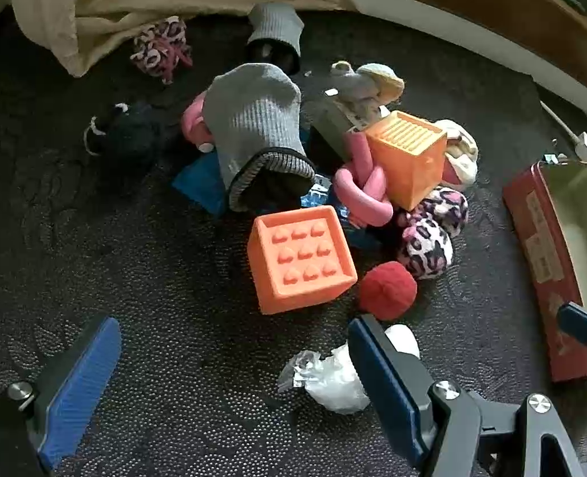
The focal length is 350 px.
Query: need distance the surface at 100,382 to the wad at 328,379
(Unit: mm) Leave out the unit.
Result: 151
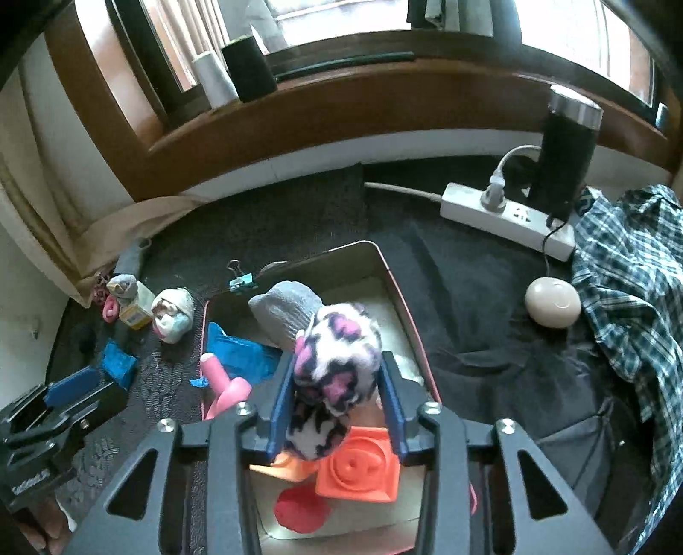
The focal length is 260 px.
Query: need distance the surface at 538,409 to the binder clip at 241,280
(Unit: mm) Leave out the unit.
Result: 305
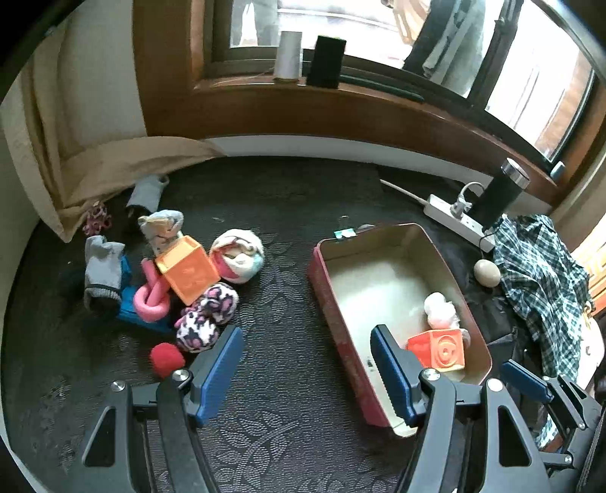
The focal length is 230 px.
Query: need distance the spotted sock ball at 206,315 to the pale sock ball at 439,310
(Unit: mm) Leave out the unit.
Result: 288
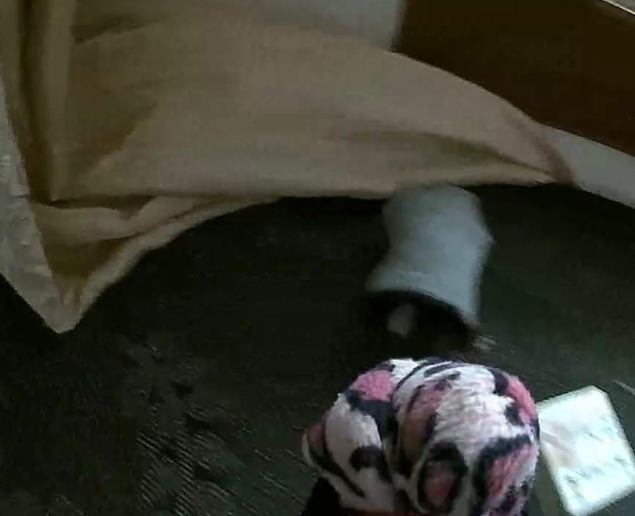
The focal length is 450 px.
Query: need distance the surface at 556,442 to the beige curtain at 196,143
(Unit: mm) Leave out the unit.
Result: 239
